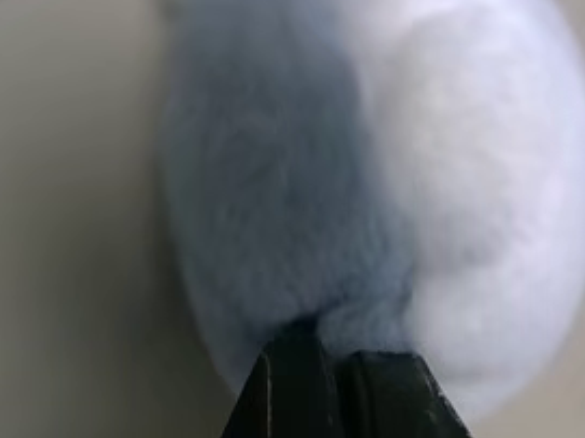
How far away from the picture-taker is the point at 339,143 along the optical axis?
12.6 cm

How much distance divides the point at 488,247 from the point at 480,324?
1.2cm

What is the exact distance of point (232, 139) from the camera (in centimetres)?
12.8

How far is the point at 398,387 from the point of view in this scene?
0.107m

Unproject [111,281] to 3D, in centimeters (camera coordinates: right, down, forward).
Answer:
(-2.9, 1.0, 13.6)

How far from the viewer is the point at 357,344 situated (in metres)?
0.120

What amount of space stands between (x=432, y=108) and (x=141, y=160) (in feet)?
0.154

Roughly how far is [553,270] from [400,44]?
0.042 metres

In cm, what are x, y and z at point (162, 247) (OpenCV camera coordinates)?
(-2.2, 0.5, 14.1)

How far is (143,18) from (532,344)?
0.268 ft

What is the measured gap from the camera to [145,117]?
140 millimetres

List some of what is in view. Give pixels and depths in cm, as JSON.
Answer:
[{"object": "fluffy pompom", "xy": [383, 156], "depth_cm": 12.6}]

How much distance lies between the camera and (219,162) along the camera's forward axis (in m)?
0.128

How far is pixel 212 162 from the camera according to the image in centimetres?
12.8

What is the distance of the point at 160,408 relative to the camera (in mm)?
140
